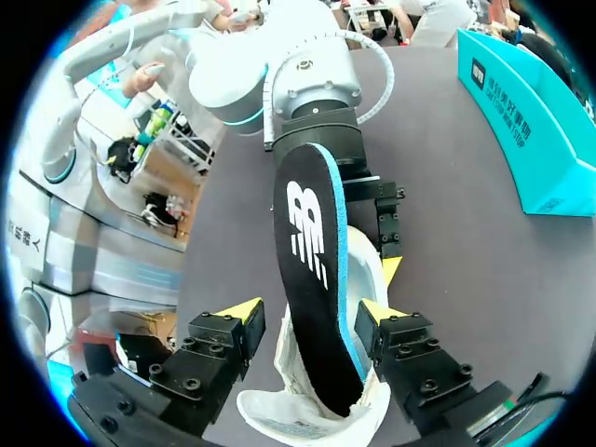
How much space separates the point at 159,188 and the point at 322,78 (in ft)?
6.84

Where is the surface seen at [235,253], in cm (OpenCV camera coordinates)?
(-13.2, 4.3, 32.0)

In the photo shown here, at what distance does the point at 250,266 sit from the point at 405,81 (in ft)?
1.62

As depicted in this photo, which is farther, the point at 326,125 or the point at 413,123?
the point at 413,123

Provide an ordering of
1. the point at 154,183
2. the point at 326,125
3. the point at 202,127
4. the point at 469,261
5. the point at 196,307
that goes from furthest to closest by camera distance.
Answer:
the point at 154,183 > the point at 202,127 > the point at 196,307 > the point at 469,261 > the point at 326,125

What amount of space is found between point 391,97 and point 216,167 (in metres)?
0.44

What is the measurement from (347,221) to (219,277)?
244 millimetres

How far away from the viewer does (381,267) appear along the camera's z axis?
0.15 m

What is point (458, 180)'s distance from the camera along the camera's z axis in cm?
21.2

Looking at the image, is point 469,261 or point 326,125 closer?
point 326,125

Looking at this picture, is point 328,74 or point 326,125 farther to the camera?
point 328,74

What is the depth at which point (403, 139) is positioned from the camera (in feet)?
0.87

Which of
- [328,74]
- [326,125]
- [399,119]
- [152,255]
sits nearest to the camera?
[326,125]

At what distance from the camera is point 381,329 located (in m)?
0.07

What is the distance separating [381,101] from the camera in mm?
221

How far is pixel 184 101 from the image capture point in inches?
21.69

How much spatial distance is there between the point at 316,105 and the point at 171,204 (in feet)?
6.75

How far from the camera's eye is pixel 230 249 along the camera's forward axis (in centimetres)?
32.9

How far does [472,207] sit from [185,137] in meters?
2.11

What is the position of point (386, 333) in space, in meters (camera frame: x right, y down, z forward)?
(0.031, 0.044, 0.070)

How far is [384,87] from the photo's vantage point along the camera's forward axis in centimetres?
32.1

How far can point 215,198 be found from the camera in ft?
1.30

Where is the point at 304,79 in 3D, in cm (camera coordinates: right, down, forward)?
(-0.6, -13.4, 13.9)
